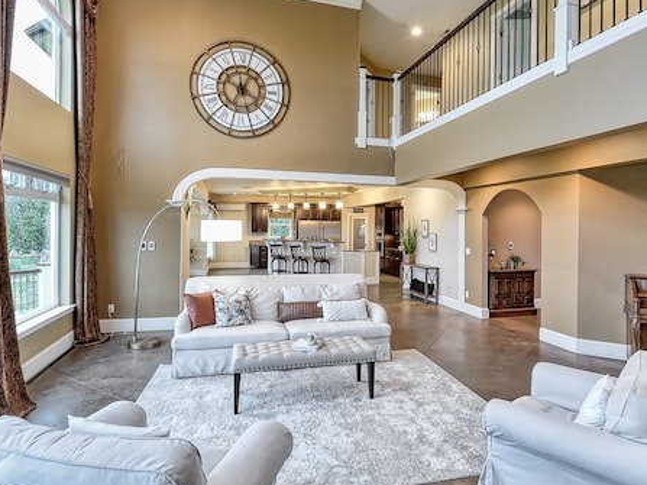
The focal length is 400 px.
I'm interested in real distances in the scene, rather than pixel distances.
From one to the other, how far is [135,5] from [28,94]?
2.61 m

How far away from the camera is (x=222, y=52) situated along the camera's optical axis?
245 inches

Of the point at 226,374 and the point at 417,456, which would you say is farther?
the point at 226,374

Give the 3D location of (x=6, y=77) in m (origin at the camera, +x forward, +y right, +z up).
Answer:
(3.54, -2.62, 1.38)

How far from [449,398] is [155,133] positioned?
17.5ft

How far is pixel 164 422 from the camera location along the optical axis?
3406 mm

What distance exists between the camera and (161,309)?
6.25 meters

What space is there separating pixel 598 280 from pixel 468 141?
252cm

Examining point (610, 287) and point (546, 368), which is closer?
point (546, 368)

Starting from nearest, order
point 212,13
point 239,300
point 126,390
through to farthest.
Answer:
point 126,390 < point 239,300 < point 212,13

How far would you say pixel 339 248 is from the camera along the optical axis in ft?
36.3

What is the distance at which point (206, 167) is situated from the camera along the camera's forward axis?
20.6ft

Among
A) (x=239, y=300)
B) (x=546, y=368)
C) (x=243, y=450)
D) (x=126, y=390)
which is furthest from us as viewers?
(x=239, y=300)

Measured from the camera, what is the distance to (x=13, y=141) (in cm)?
400

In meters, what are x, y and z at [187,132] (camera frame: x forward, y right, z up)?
(6.21, -2.02, 1.66)

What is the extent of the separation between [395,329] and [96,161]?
16.6 feet

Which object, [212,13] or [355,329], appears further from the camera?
[212,13]

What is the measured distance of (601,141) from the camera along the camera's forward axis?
14.6ft

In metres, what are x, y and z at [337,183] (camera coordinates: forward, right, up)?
(6.72, 0.26, 0.99)

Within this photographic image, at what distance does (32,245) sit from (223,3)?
4282mm

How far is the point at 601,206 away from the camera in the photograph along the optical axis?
493 cm

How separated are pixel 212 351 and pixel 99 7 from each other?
5.10m

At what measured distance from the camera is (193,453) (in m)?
1.36
